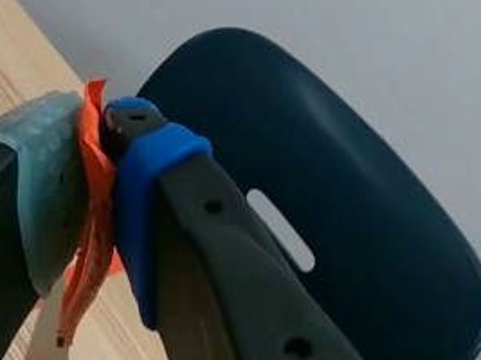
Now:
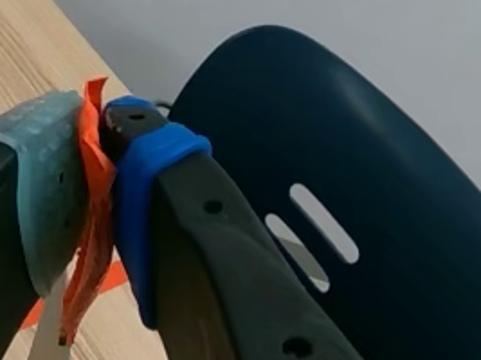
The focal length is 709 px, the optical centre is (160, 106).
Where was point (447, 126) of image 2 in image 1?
[396, 137]
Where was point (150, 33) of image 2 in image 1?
[104, 32]
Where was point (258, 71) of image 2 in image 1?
[219, 73]
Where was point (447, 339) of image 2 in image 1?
[402, 349]
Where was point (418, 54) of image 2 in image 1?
[371, 64]
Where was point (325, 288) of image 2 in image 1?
hidden
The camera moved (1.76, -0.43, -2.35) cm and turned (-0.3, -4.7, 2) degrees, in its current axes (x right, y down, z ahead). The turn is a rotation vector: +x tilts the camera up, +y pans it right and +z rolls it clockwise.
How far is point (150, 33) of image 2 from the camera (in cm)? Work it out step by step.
Match in image 1: (104, 32)
Lens distortion: small
Without the rotation = (104, 32) rotated by (0.3, 4.7, -2) degrees = (160, 29)
Disparity in x = 160 - 150 = 10 px
Pixels from centre = 160 - 160 = 0 px
Depth = (focal length * move right - pixels from centre * move ahead) / disparity = (709 * 1.76 - 0 * (-2.35)) / 10 = (1247.84 - 0) / 10 = 1247.84 / 10 = 124.8 cm
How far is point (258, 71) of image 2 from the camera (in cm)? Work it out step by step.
Match in image 1: (219, 73)
Lens distortion: small
Without the rotation = (219, 73) rotated by (0.3, 4.7, -2) degrees = (277, 66)
Disparity in x = 277 - 258 = 19 px
Pixels from centre = 277 - 160 = 117 px
Depth = (focal length * move right - pixels from centre * move ahead) / disparity = (709 * 1.76 - 117 * (-2.35)) / 19 = (1247.84 - (-274.95)) / 19 = 1522.79 / 19 = 80.1 cm
